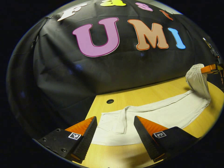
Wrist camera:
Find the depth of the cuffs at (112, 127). 26.5 centimetres
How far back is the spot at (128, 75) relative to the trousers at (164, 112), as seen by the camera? 26.1 centimetres
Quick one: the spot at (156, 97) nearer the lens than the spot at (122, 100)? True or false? true
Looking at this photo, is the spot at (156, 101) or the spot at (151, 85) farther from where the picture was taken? the spot at (151, 85)
